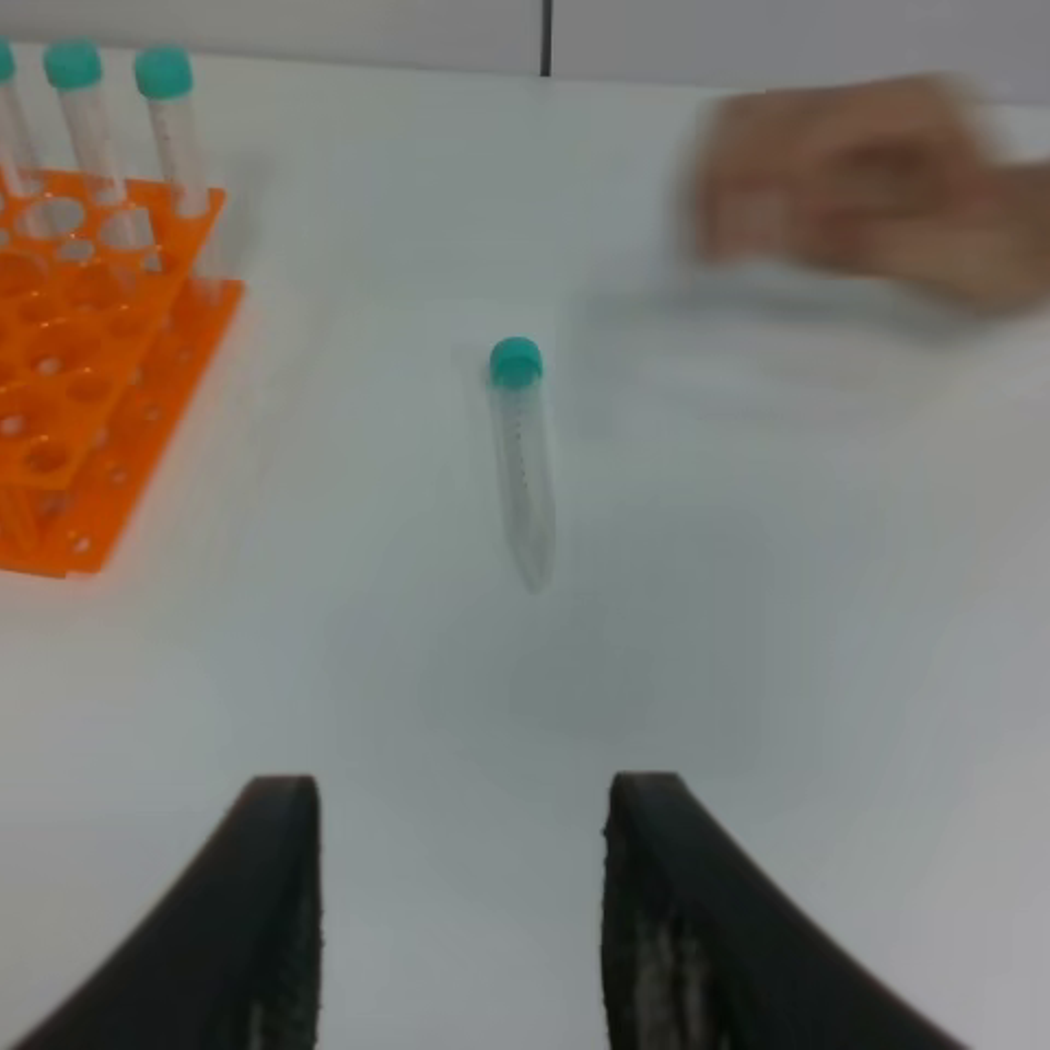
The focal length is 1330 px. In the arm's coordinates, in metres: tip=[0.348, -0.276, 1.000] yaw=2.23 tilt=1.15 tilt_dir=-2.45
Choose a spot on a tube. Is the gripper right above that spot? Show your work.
Tube: pixel (523, 460)
Where the gripper would land: below the image
Offset right in the image ≈ 0.032 m
Offset up in the image ≈ 0.302 m
Image right, in the arm's axes = (cos(yaw), sin(yaw)) = (cos(2.23), sin(2.23)) = (-0.612, 0.790)
Image up, in the arm's axes = (-sin(yaw), cos(yaw)) = (-0.790, -0.612)
Move = offset right · image right + offset up · image up = 0.032 · (-0.612, 0.790) + 0.302 · (-0.790, -0.612) = (-0.258, -0.160) m
Goal = tip + move = (0.348, -0.276) + (-0.258, -0.160) = (0.090, -0.436) m
Distance to move = √((-0.258)² + (-0.160)²) = 0.304 m
Lined up (within 0.02 m)? 0.304 ≥ 0.02, so no
